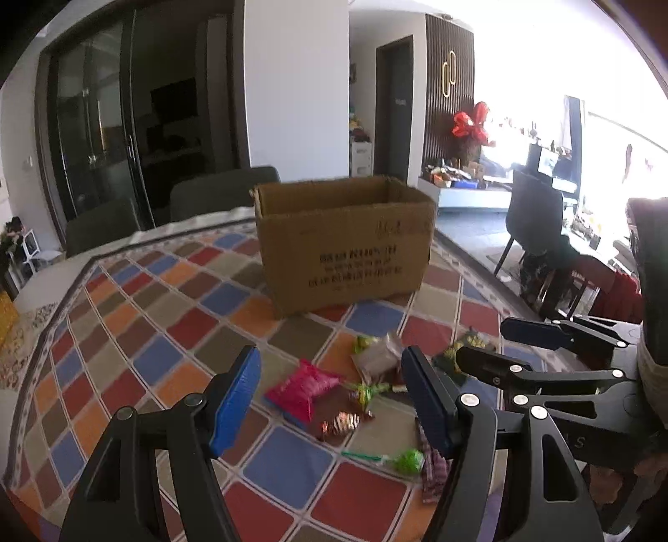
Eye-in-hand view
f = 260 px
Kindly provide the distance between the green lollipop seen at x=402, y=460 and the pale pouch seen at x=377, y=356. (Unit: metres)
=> 0.114 m
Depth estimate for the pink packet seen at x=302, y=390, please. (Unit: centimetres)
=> 23.4 cm
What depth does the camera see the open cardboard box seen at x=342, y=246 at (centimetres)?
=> 30.1 cm
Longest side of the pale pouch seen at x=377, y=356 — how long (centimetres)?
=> 5.6 cm
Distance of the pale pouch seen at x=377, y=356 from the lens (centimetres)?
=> 26.1 cm
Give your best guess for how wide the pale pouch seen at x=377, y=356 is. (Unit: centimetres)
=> 3.6 cm
